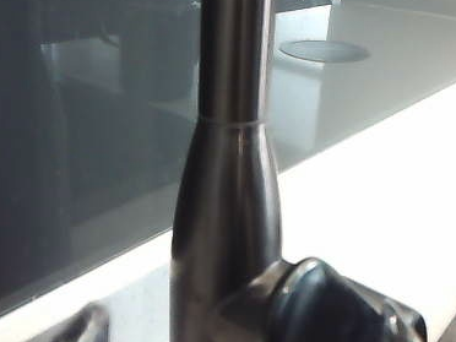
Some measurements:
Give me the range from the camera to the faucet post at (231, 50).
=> It's about 17.3 cm away.
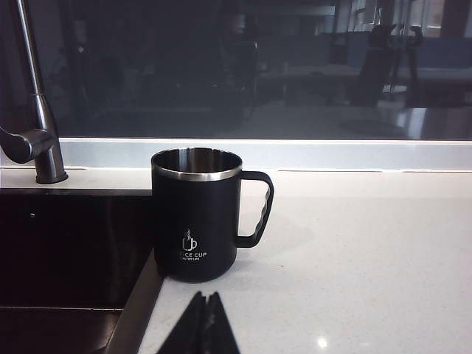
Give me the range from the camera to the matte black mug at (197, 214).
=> It's about 28.2 cm away.
